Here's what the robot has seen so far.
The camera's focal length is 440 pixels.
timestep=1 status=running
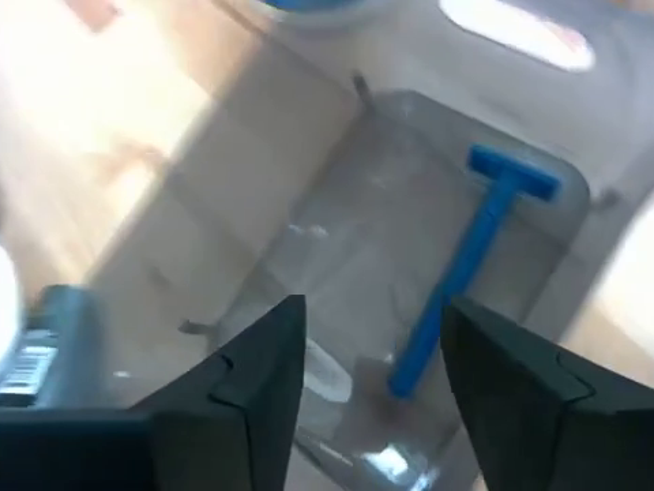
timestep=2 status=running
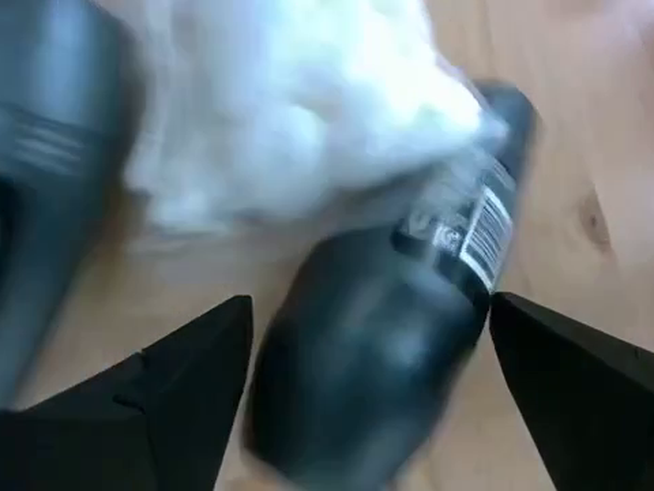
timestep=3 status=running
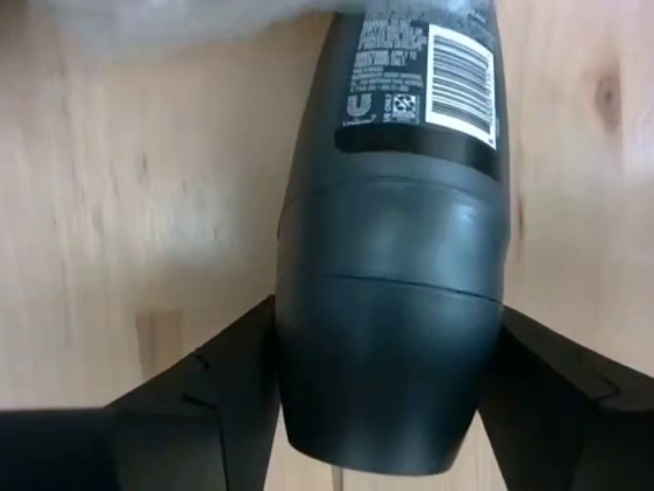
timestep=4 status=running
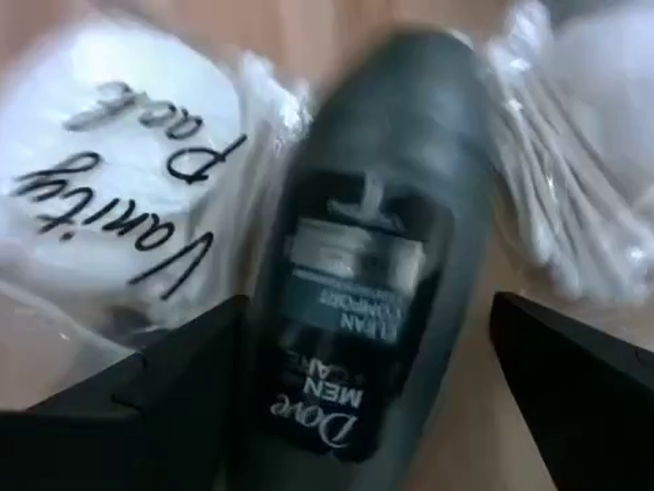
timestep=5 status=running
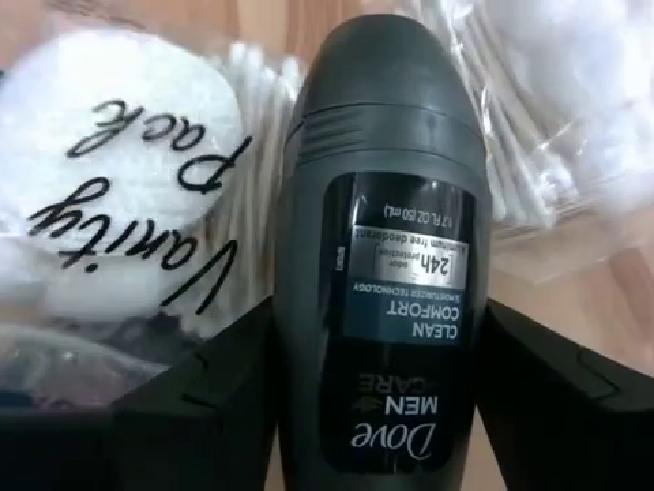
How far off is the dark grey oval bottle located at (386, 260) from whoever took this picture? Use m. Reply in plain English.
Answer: The range from the camera to the dark grey oval bottle located at (386, 260) is 0.077 m.
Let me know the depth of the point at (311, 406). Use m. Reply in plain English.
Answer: The point at (311, 406) has a depth from the camera of 0.079 m.
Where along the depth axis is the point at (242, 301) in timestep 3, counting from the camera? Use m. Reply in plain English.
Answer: The camera sees the point at (242, 301) in timestep 3 at a depth of 0.107 m.
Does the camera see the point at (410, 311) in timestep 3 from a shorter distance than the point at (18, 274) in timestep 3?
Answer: yep
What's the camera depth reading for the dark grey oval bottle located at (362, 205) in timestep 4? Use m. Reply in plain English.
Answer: The range from the camera to the dark grey oval bottle located at (362, 205) in timestep 4 is 0.082 m.
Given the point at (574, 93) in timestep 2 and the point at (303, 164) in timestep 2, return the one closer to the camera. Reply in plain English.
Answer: Between the point at (574, 93) in timestep 2 and the point at (303, 164) in timestep 2, the one more in the foreground is the point at (303, 164) in timestep 2.
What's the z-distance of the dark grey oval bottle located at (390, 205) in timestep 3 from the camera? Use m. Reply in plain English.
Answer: The distance from the camera to the dark grey oval bottle located at (390, 205) in timestep 3 comes out to 0.070 m.
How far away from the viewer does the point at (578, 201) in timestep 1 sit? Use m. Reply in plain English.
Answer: The photo places the point at (578, 201) in timestep 1 at a depth of 0.192 m.
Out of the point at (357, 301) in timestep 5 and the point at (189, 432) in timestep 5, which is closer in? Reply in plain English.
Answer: Of the point at (189, 432) in timestep 5 and the point at (357, 301) in timestep 5, the one nearer the lens is the point at (189, 432) in timestep 5.
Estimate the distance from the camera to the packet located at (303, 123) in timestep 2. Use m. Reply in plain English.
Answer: The packet located at (303, 123) in timestep 2 is at a depth of 0.102 m.
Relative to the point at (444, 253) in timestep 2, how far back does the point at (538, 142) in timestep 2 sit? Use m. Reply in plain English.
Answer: Depth-wise, the point at (538, 142) in timestep 2 exceeds the point at (444, 253) in timestep 2 by 0.040 m.
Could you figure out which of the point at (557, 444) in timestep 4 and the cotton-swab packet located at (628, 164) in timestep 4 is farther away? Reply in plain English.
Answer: For the point at (557, 444) in timestep 4 versus the cotton-swab packet located at (628, 164) in timestep 4, the deeper object is the cotton-swab packet located at (628, 164) in timestep 4.
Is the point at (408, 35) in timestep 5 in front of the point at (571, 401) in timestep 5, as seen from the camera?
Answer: nope
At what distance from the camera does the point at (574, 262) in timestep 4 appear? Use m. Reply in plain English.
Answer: From the lens, the point at (574, 262) in timestep 4 is about 0.110 m away.
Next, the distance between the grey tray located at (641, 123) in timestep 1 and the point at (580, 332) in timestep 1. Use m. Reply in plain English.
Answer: The distance of the grey tray located at (641, 123) in timestep 1 from the point at (580, 332) in timestep 1 is about 0.098 m.
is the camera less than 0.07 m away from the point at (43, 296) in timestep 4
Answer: nope
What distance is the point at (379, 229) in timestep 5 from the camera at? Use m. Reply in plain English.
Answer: The z-distance from the camera to the point at (379, 229) in timestep 5 is 0.077 m.
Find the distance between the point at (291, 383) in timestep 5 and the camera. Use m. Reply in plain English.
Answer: The depth of the point at (291, 383) in timestep 5 is 0.083 m.
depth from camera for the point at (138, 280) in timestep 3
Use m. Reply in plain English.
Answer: The distance from the camera to the point at (138, 280) in timestep 3 is 0.103 m.
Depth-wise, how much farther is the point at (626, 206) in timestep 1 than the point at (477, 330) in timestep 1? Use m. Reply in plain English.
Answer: Depth-wise, the point at (626, 206) in timestep 1 exceeds the point at (477, 330) in timestep 1 by 0.103 m.
